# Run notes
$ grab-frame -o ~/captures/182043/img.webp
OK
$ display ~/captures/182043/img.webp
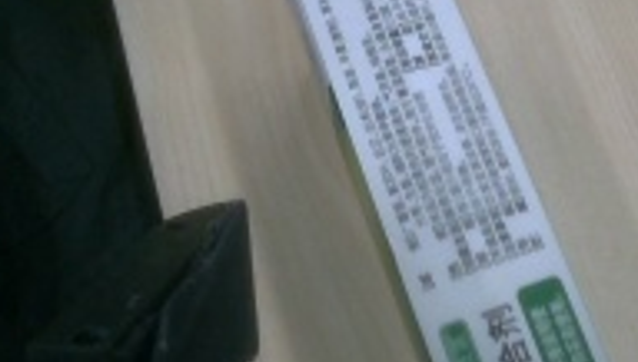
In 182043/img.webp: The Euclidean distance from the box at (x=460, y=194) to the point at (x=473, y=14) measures 12.9 cm.
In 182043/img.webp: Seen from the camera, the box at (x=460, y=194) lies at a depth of 11.9 cm.
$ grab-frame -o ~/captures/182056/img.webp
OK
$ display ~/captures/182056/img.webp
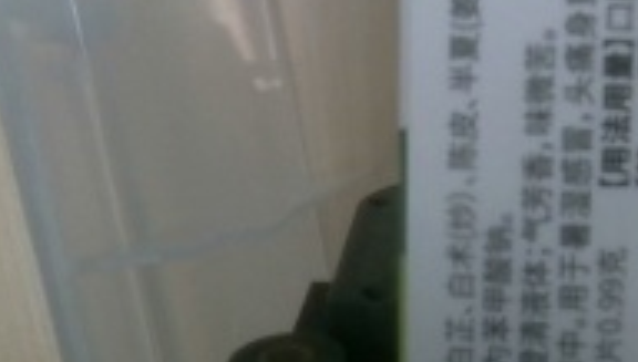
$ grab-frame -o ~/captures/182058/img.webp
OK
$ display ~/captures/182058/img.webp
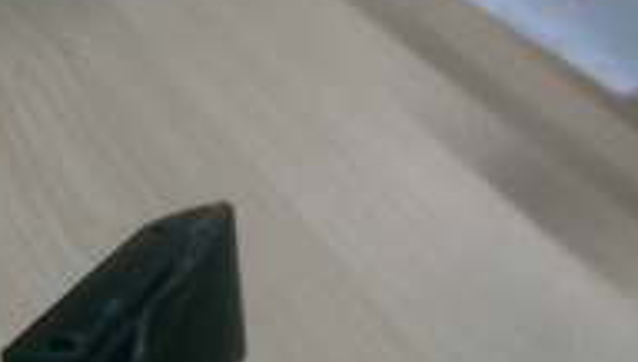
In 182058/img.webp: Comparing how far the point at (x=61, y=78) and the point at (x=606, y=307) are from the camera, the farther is the point at (x=61, y=78).
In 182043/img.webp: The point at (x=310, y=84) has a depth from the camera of 23.2 cm.
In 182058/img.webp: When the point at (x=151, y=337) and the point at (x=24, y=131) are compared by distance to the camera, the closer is the point at (x=151, y=337).
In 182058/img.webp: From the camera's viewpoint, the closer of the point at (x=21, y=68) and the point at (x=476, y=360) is the point at (x=476, y=360).
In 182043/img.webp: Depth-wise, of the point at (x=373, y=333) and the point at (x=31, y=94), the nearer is the point at (x=373, y=333).
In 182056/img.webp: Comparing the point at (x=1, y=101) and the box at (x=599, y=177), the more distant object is the point at (x=1, y=101).
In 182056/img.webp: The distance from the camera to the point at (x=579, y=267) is 5.7 cm.
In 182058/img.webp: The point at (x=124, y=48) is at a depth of 30.2 cm.
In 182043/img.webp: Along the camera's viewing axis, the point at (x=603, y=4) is 22.8 cm out.
